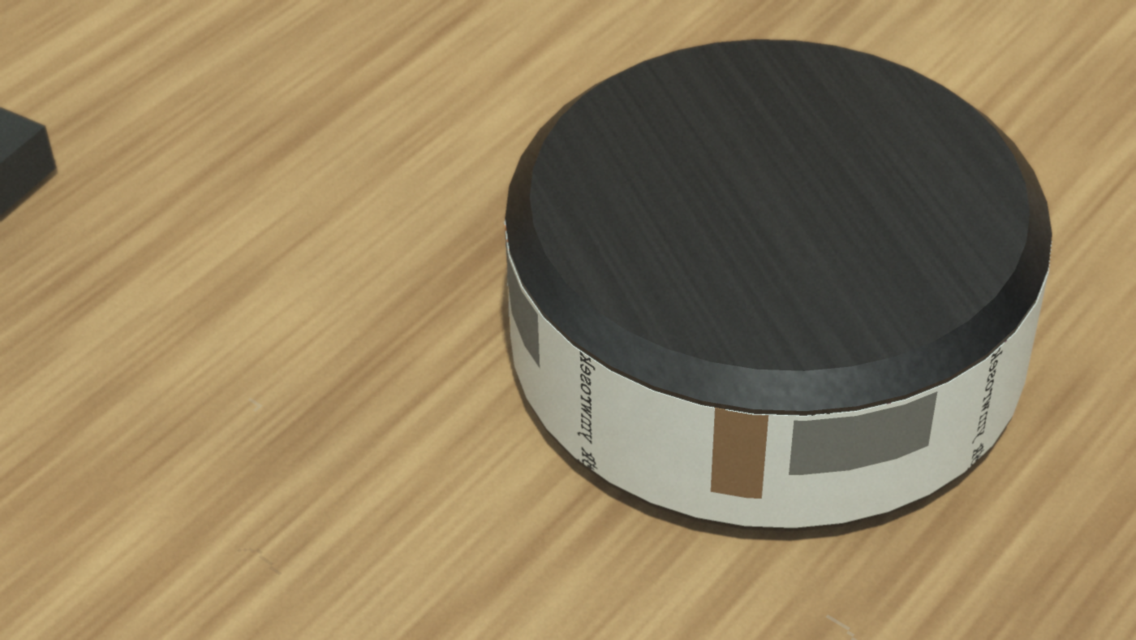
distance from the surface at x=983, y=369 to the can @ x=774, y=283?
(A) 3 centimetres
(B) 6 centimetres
A
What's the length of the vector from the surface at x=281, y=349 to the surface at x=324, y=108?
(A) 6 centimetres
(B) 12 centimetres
A
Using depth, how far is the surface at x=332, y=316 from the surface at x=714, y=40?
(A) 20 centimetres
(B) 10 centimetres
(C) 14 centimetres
B
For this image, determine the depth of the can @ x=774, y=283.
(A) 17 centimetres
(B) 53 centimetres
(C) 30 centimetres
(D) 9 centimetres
C
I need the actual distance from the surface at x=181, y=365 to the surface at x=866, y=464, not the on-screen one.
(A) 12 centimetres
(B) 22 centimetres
A
